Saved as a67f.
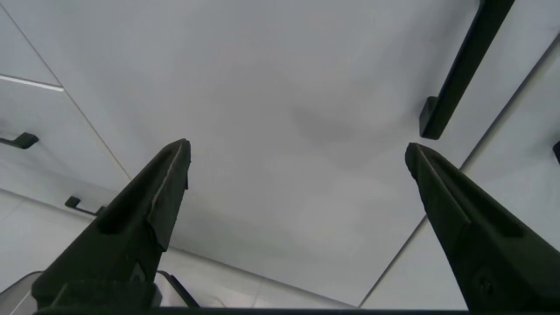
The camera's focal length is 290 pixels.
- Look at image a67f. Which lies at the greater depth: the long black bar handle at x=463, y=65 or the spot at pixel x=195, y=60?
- The spot at pixel x=195, y=60
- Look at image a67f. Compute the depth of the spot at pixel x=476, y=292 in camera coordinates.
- 8.2 cm
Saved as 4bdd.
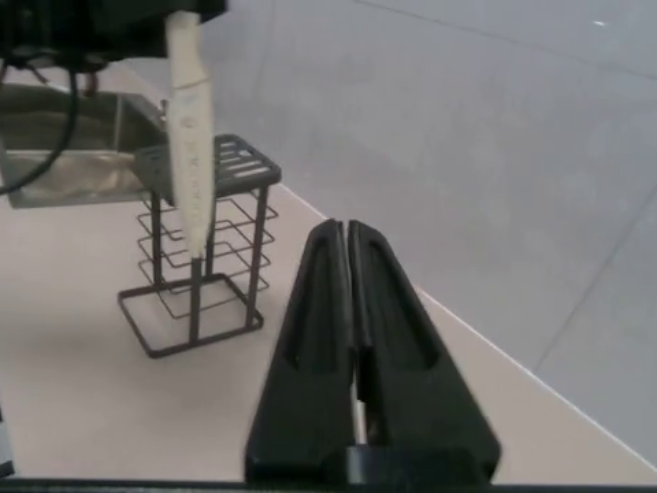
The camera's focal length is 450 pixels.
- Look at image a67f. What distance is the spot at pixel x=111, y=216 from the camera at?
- 8.0 cm
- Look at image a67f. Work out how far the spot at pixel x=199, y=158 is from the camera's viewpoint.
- 34.8 cm
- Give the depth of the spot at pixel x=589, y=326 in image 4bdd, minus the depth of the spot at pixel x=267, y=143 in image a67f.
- 27.6 cm
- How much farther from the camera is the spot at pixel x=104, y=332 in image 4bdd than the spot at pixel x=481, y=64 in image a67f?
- 36.6 cm
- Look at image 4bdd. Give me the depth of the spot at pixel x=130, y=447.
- 41.6 cm
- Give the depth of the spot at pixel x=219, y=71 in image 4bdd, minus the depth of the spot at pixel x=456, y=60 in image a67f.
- 95.4 cm
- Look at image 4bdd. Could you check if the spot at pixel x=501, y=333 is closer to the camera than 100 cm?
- Yes
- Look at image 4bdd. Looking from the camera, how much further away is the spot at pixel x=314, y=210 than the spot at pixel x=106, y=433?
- 49.1 cm
